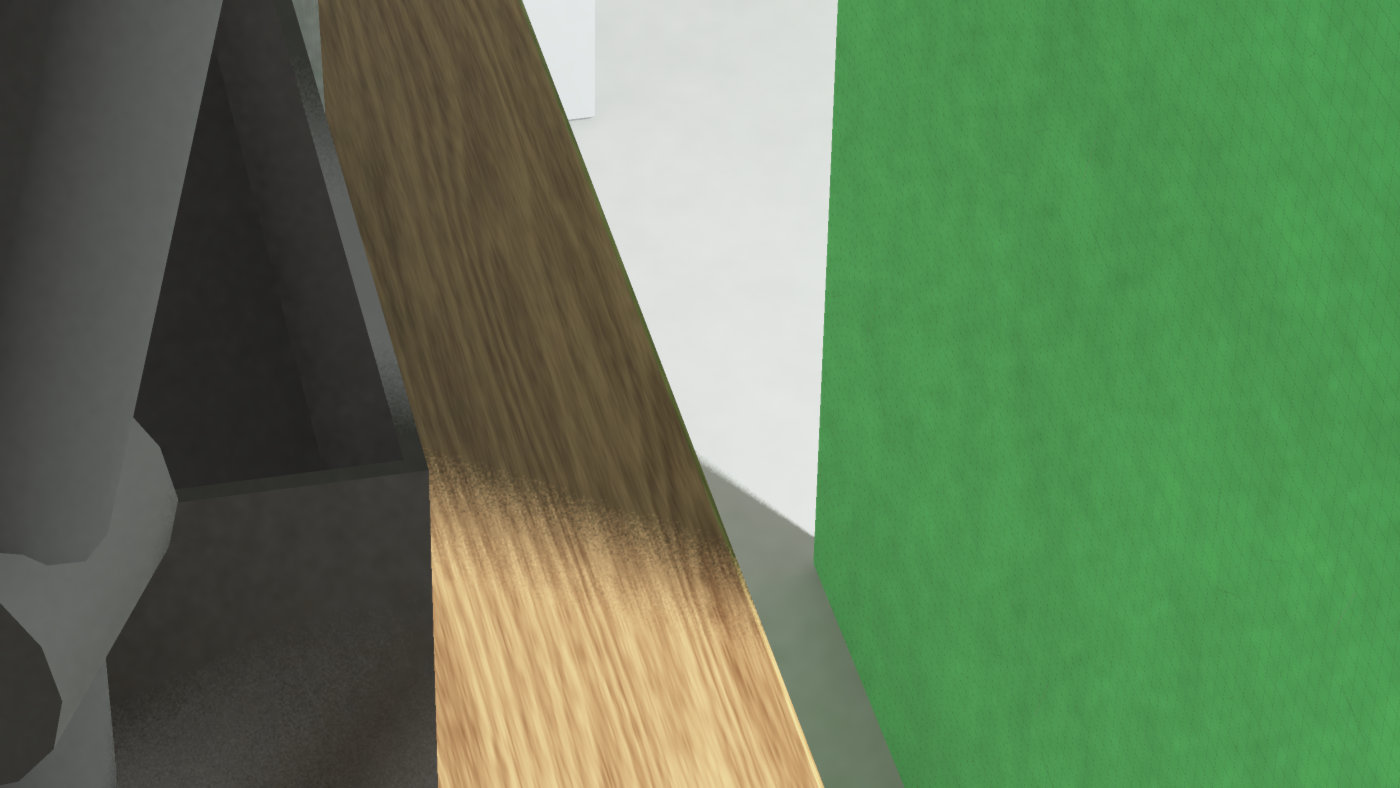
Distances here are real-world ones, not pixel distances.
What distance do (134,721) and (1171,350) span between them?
0.801 metres

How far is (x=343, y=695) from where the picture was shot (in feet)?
3.254

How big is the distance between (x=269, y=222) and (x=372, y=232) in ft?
0.139

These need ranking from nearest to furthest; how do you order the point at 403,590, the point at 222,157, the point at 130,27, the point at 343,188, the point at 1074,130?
the point at 130,27
the point at 403,590
the point at 343,188
the point at 222,157
the point at 1074,130

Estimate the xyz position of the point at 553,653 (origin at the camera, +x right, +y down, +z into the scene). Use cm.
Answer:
(-3.9, 6.9, 108.9)

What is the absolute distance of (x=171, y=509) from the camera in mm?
885

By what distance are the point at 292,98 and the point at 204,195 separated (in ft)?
0.508

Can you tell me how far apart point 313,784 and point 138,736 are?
0.156 feet

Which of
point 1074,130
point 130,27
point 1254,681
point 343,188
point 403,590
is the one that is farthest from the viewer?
point 1074,130

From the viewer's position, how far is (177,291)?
1211mm

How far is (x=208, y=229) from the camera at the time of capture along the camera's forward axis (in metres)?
1.237

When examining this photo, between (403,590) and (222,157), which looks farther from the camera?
(222,157)

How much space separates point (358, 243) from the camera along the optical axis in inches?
40.52

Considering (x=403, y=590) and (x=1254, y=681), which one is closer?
(x=403, y=590)

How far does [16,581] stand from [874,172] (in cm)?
136.0

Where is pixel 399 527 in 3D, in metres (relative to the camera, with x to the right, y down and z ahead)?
(-0.071, 0.031, 0.965)

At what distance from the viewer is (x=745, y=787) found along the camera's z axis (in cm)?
104.9

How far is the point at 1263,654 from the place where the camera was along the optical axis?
1639 millimetres

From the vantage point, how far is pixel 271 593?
3.175 feet

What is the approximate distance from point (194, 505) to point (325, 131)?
0.155 metres

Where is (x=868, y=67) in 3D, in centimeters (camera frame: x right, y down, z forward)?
(8.8, -17.1, 214.5)

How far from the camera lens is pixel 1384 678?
1507 millimetres
